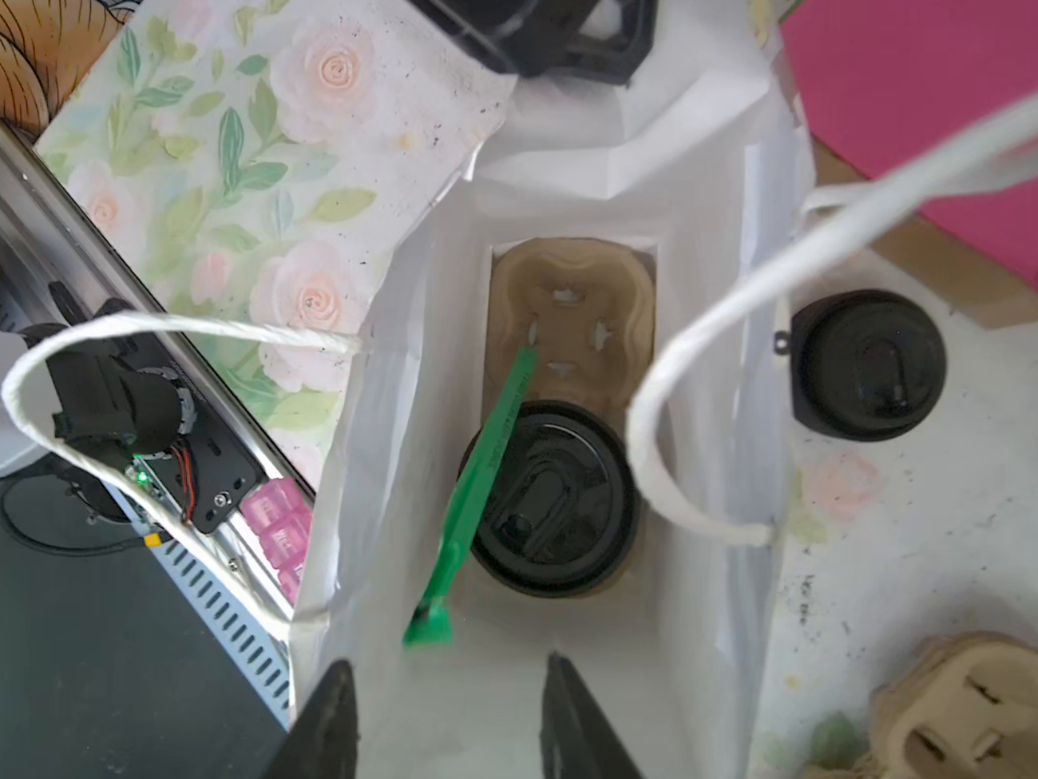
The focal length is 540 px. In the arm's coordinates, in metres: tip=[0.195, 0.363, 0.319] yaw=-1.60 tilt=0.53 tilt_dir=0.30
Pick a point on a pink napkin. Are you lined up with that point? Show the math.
Pink napkin: at (1007, 64)
Going straight down, the gripper lands at: (530, 465)
Offset right in the picture ≈ 0.271 m
Offset up in the picture ≈ 0.228 m
Picture right, in the arm's axes = (cos(yaw), sin(yaw)) = (cos(-1.60), sin(-1.60)) = (-0.029, -1.000)
Picture up, in the arm's axes = (-sin(yaw), cos(yaw)) = (1.000, -0.029)
Move = offset right · picture right + offset up · picture up = 0.271 · (-0.029, -1.000) + 0.228 · (1.000, -0.029) = (0.220, -0.278) m
Target = tip + move = (0.195, 0.363) + (0.220, -0.278) = (0.415, 0.085) m
Distance to move = √(0.220² + (-0.278)²) = 0.355 m
Lined up (within 0.02 m)? 0.355 ≥ 0.02, so no
